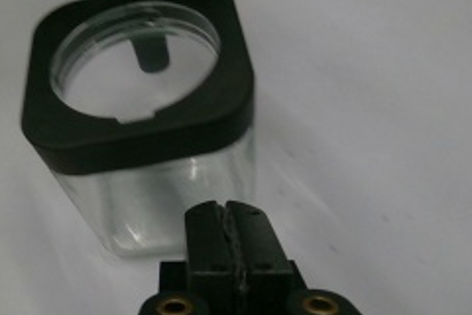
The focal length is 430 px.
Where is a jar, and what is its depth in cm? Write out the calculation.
Pixel: (150, 119)
Endpoints: (22, 115), (254, 115)
Apparent size = 254 − 22 = 232 px
Actual size ≈ 7.1 cm
Depth = focal length × actual size ÷ apparent size = 430 × 7.1 ÷ 232 = 13.2 cm
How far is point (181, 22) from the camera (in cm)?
15.6
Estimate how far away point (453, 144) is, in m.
0.202
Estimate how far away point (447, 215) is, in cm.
18.4
